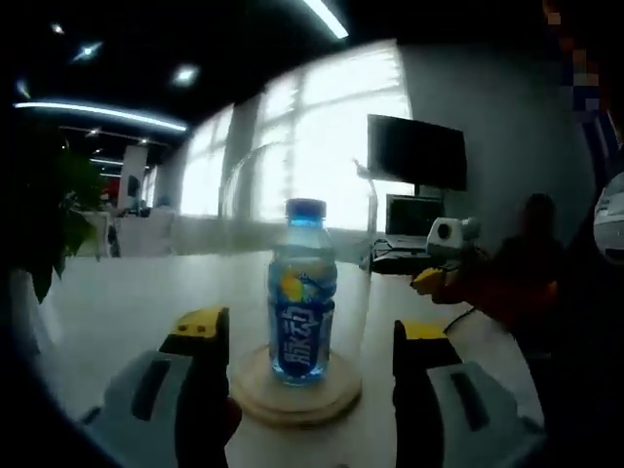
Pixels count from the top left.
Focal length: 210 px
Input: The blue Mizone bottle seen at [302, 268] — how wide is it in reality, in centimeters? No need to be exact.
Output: 6 centimeters
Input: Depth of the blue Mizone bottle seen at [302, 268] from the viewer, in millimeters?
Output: 178 millimeters
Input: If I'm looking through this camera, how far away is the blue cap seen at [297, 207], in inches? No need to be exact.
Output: 8 inches
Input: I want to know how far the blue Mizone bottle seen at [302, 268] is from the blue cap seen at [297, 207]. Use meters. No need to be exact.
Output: 0.06 meters
